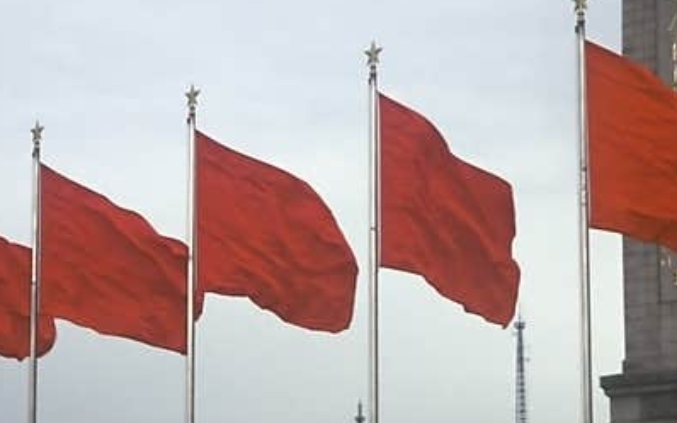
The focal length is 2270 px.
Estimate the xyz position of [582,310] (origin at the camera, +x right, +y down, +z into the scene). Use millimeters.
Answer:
(3362, 1359, 31188)

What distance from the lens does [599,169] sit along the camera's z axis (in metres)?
31.0

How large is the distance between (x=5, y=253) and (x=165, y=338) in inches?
174

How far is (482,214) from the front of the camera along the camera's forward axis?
3246cm

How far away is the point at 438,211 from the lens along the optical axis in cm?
3256

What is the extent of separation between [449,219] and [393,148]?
1374mm

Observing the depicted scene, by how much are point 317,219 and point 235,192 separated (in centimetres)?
142

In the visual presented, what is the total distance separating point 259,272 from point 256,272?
61mm

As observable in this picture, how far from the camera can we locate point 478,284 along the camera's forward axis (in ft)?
105

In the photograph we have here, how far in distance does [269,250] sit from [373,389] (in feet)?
9.50

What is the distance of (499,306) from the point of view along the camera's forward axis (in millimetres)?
31994

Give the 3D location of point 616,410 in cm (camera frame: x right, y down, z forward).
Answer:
(678, 485, 5511)

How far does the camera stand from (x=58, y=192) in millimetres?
36019

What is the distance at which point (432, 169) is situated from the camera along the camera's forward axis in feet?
108

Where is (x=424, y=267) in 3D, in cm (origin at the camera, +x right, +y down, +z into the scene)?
(123, 80, 3242)

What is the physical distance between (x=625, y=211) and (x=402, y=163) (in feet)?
12.1

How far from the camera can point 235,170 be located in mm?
34438

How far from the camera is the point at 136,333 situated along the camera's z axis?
35623 mm
